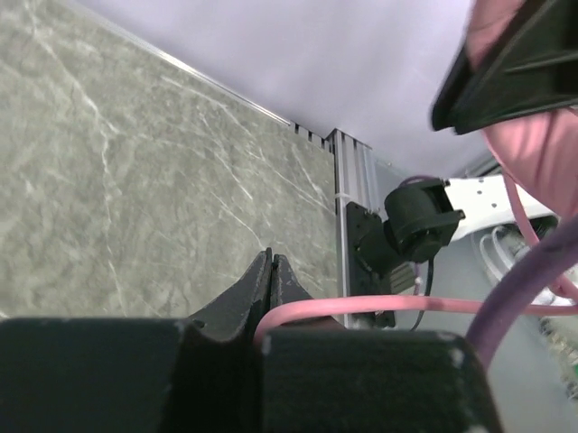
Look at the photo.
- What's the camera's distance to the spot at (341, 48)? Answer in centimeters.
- Around 58.0 cm.
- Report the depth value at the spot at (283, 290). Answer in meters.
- Around 0.098 m.
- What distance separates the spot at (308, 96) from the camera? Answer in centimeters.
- Around 64.8 cm.
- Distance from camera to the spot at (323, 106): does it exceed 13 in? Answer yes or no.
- Yes.
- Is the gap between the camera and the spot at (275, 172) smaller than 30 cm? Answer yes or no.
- No.
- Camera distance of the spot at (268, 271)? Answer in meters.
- Around 0.117 m.
